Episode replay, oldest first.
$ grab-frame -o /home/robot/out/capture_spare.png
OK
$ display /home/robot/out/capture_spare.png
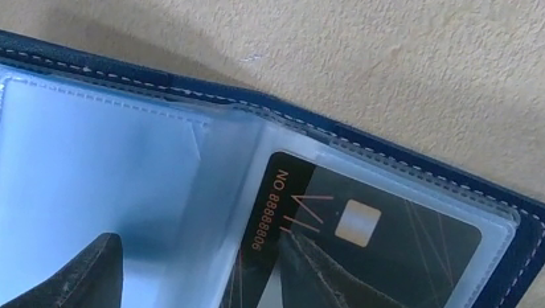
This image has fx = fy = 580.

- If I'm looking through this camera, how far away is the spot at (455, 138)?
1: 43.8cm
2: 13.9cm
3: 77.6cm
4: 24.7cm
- 2
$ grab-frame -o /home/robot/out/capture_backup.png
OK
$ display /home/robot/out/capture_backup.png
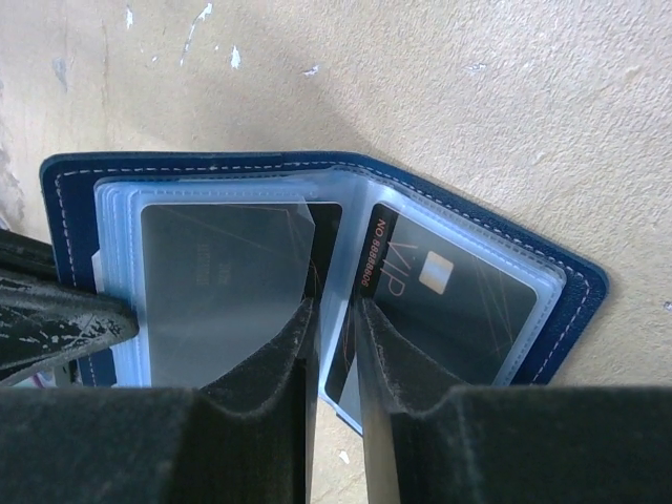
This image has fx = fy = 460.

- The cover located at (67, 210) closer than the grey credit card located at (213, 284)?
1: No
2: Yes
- 2
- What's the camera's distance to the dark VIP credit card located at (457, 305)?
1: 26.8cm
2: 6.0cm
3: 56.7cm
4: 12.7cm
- 4
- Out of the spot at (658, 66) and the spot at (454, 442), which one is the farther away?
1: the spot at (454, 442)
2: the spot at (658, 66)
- 2
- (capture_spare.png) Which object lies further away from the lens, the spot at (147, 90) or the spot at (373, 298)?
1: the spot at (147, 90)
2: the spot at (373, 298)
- 1
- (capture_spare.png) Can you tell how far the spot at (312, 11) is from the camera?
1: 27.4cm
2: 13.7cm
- 2
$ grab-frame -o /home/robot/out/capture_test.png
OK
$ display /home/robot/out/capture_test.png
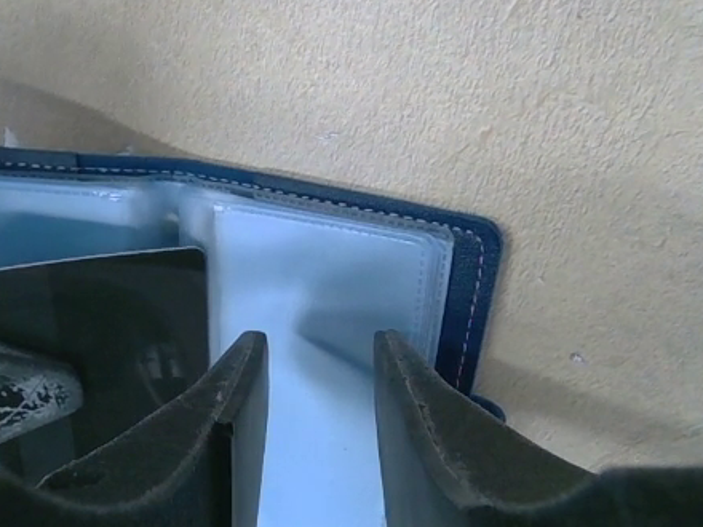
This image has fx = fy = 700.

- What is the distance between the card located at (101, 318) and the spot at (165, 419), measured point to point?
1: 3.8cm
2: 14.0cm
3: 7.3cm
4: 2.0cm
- 3
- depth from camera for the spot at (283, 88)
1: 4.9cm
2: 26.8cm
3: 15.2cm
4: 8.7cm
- 3
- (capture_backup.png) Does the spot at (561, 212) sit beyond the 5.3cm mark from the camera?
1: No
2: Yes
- 2
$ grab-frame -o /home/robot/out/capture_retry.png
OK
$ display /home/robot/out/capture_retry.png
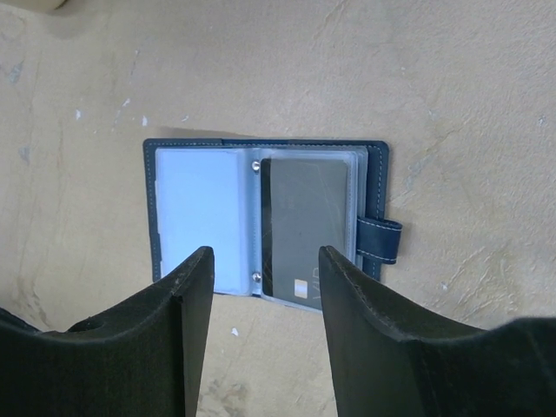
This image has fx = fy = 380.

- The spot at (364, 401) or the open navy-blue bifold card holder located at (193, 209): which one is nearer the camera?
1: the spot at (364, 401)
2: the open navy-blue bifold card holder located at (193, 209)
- 1
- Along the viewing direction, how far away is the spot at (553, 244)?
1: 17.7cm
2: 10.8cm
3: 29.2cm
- 1
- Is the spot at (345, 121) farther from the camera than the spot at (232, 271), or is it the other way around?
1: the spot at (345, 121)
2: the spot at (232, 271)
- 2
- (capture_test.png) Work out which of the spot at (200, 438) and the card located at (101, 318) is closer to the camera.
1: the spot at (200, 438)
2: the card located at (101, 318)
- 1
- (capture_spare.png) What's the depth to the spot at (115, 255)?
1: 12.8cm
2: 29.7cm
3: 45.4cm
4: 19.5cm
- 1
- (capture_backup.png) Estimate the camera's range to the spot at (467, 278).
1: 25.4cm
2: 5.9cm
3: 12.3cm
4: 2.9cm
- 3
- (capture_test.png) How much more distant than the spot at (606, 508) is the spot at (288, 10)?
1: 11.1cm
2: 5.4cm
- 1
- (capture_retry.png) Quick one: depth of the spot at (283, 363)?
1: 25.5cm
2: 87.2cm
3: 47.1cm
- 1
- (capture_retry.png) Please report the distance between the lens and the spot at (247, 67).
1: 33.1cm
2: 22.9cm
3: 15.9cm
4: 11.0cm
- 2
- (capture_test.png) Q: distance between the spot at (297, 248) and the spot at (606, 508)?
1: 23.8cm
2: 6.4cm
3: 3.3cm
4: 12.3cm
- 4
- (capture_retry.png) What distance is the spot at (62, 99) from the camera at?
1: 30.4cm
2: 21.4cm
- 1
